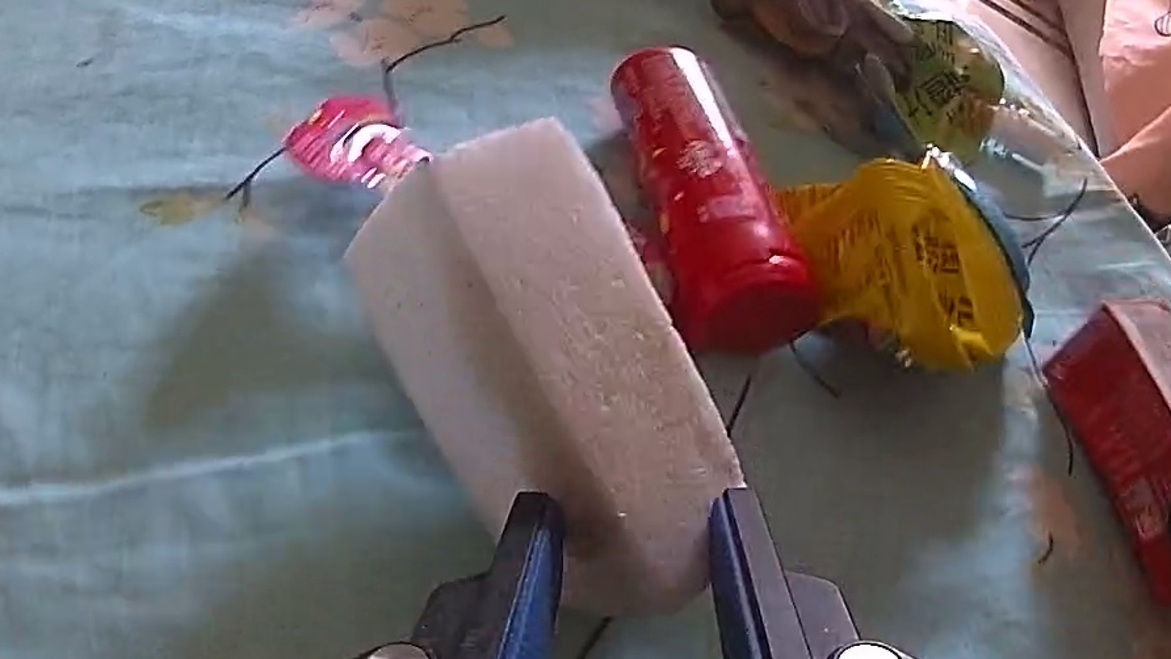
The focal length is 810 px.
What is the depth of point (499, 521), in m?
0.134
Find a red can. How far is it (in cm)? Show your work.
Position in the image: (712, 204)
Endpoints: (654, 220), (764, 176)
Span in the image = √((764 - 654)² + (220 - 176)²) = 118 px
Real span ≈ 2.9 cm
Depth = focal length × real span / span in the image = 810 × 2.9 / 118 = 19.9 cm
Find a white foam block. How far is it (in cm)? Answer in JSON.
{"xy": [534, 302], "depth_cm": 12.9}
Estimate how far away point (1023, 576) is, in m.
0.179
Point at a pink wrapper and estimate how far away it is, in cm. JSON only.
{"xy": [344, 138], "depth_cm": 17.7}
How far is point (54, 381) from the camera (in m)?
0.143
